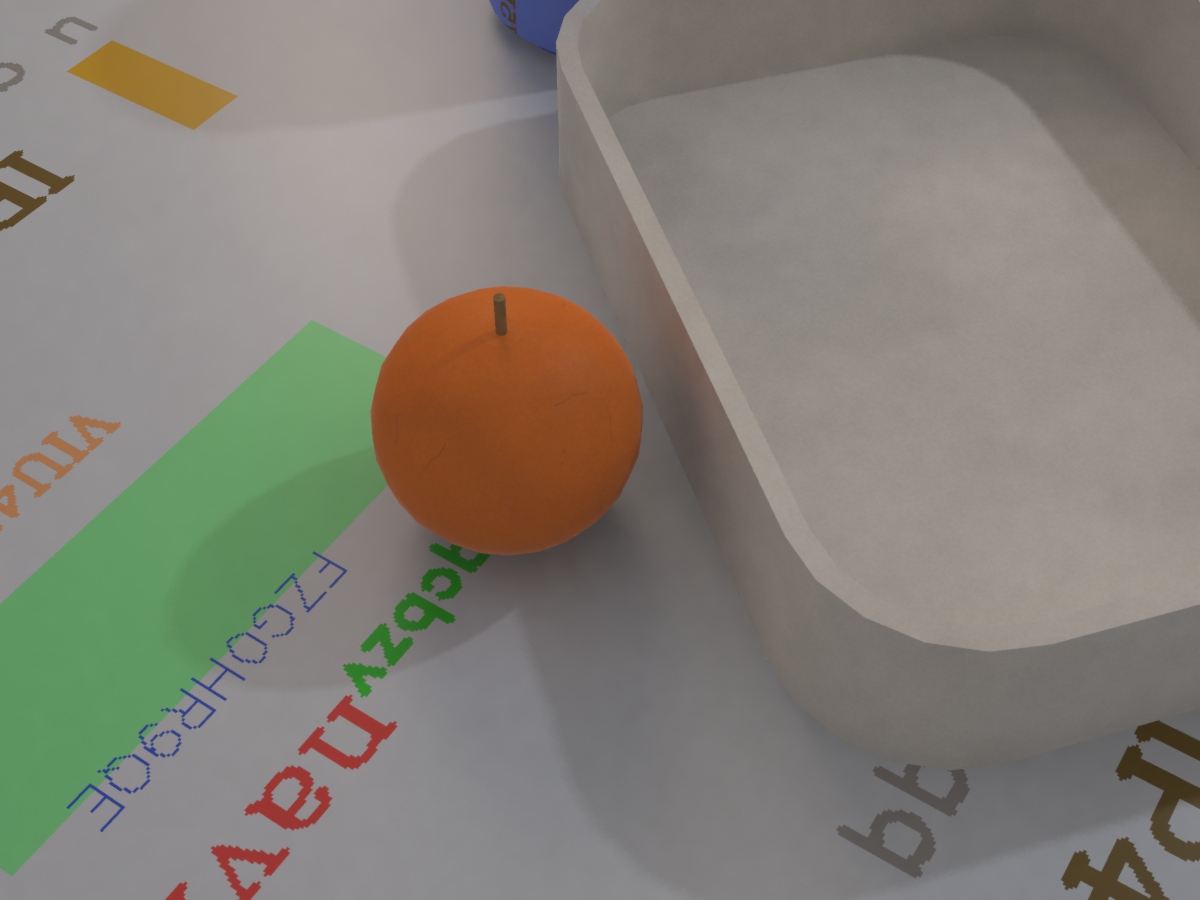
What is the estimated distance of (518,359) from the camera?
1.108 ft

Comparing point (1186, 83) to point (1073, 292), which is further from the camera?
point (1186, 83)

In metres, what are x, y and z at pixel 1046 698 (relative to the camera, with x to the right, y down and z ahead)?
(0.089, 0.050, 0.320)

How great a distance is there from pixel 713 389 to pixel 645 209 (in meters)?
0.060

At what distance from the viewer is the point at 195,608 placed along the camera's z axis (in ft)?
1.194

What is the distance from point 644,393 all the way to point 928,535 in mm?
81

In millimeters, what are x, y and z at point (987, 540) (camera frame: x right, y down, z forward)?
(90, 21, 373)

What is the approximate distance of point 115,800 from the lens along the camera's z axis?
0.332 metres

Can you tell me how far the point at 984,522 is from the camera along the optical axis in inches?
14.81

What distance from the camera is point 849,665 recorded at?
0.322 metres

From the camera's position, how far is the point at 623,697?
1.143ft

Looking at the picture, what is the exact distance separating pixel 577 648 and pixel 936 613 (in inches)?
3.19

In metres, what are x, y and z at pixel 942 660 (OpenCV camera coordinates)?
(0.066, 0.040, 0.307)

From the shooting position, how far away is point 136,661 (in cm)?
35.5

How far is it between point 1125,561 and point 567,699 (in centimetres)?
13.3

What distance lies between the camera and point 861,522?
37.6 cm

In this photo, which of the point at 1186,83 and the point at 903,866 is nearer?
the point at 903,866

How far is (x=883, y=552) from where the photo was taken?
0.370 metres

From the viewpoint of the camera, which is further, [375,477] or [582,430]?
[375,477]

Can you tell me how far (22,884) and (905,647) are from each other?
0.596 feet

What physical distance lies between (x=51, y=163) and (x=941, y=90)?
0.266 m

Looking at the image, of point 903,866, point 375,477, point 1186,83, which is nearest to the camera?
point 903,866

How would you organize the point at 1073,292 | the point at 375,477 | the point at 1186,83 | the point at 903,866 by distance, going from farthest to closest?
1. the point at 1186,83
2. the point at 1073,292
3. the point at 375,477
4. the point at 903,866
